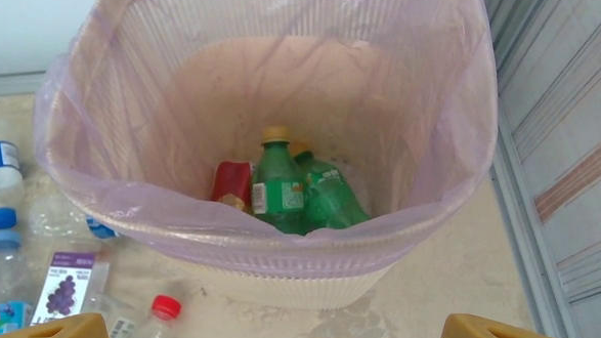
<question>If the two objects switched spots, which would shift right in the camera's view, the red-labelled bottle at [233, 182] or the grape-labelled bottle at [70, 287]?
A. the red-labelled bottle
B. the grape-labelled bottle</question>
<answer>B.</answer>
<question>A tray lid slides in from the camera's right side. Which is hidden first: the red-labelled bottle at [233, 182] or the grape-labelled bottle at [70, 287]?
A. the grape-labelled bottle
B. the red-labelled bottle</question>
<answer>B.</answer>
